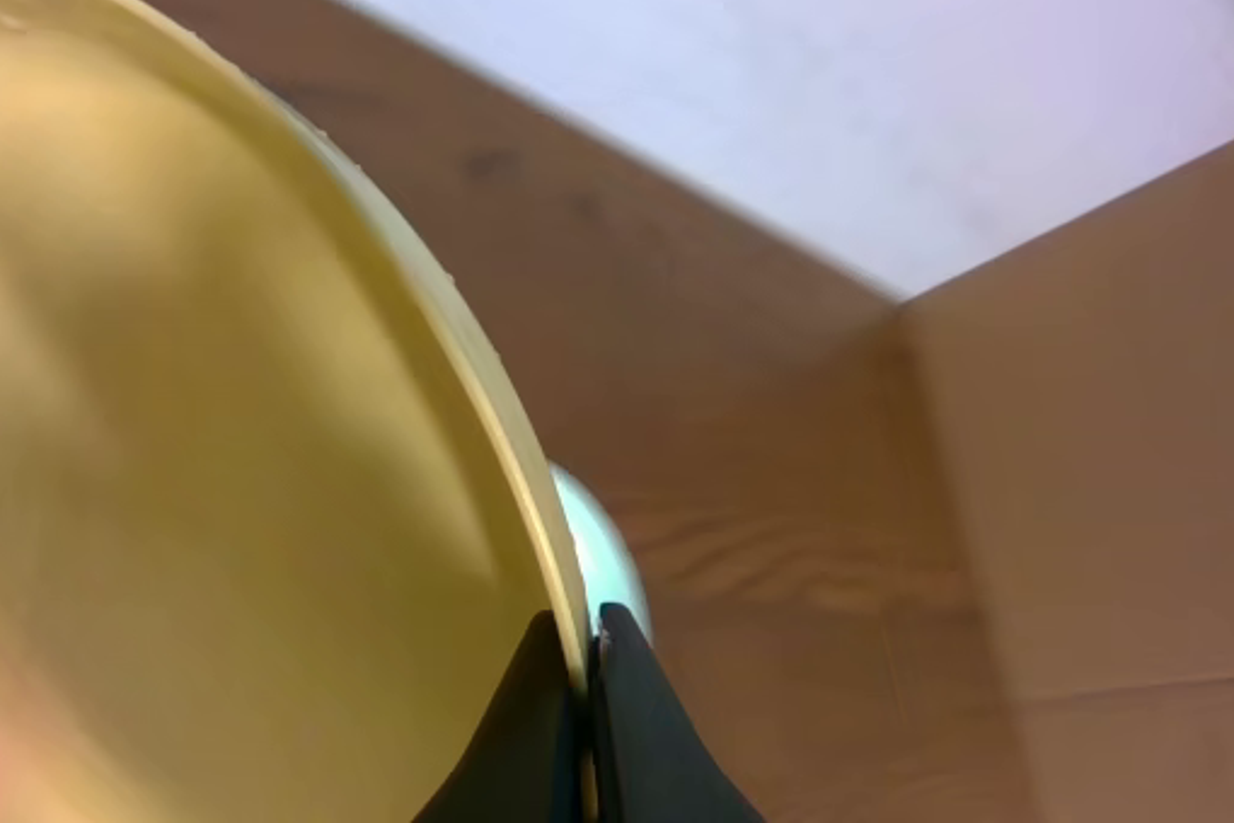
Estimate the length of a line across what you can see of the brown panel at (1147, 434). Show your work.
Actual size: about 40.6 cm
Edges: (1123, 199), (1173, 681)
Size in the image = sqrt((1173 - 1123)^2 + (681 - 199)^2) = 485 px
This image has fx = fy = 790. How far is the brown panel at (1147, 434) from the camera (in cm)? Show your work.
Distance from the camera = focal length * actual size / size in the image = 790 * 40.6 / 485 = 66.1 cm
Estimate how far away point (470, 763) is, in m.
0.061
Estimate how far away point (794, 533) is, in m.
0.592
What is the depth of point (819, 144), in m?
0.646
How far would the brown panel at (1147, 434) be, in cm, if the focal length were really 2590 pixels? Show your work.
Distance from the camera = focal length * actual size / size in the image = 2590 * 40.6 / 485 = 216.8 cm
